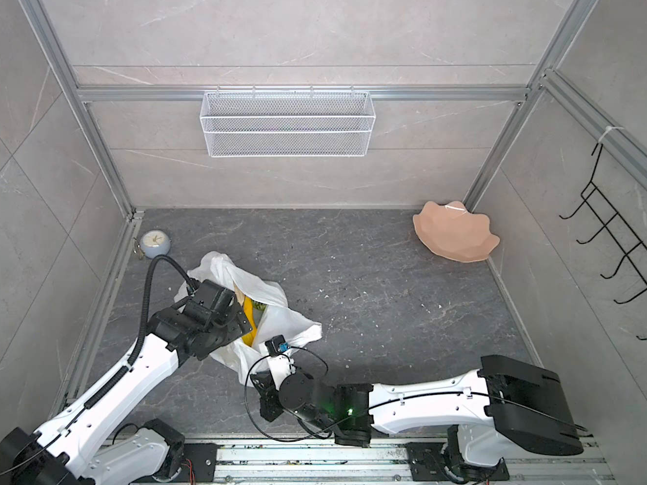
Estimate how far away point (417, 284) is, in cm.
104.1
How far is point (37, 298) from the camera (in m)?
0.81
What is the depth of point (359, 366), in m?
0.89
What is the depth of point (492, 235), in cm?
109.1
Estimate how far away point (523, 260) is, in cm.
100.1
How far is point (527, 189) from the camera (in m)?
0.98
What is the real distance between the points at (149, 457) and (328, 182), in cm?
89.4
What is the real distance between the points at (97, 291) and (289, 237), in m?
0.61
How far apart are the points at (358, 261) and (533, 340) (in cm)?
51.5
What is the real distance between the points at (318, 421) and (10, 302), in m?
0.66
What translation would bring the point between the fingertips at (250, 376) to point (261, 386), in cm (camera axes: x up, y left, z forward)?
-1.2, -2.5, -2.2
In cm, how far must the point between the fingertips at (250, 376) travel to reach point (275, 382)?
9.5
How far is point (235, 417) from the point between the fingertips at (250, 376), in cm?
14.3
